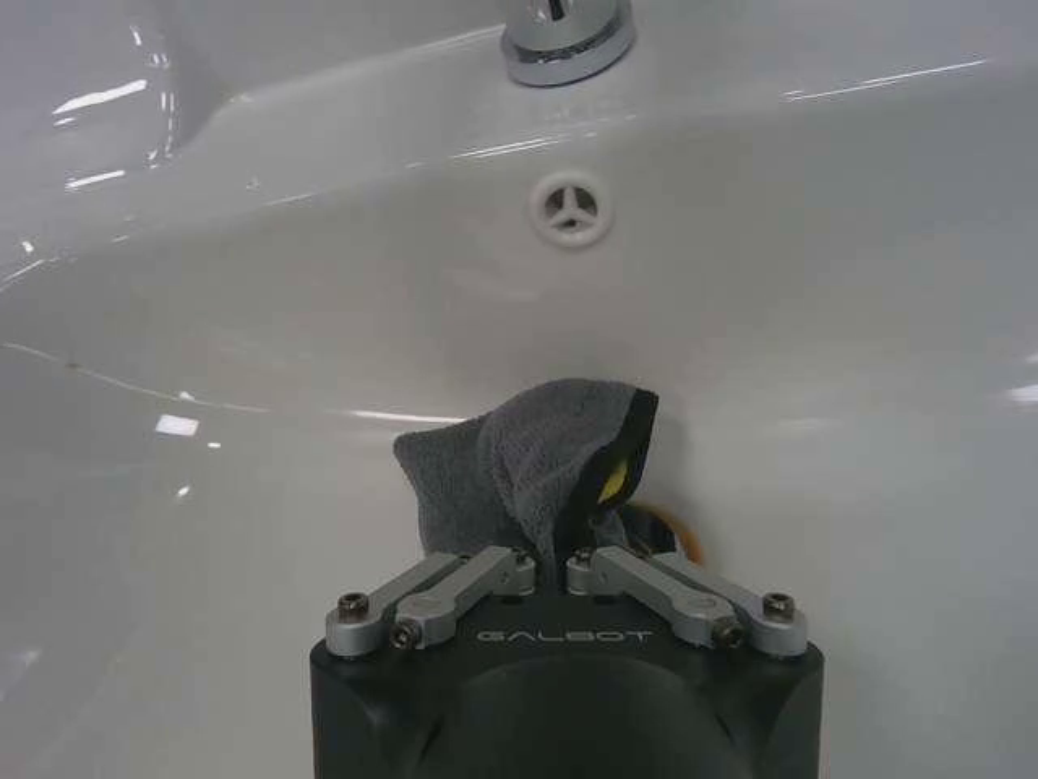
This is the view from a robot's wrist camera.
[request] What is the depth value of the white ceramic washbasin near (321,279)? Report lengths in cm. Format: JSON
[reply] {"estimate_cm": 25.3}
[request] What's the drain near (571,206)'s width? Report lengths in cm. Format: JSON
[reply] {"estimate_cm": 2.9}
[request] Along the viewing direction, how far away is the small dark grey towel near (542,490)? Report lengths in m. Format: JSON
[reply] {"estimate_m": 0.177}
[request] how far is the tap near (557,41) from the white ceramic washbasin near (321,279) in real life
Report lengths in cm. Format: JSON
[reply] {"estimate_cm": 12.5}
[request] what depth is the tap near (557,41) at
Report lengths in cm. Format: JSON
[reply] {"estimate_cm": 22.3}
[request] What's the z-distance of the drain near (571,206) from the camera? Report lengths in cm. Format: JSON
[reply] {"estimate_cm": 21.9}
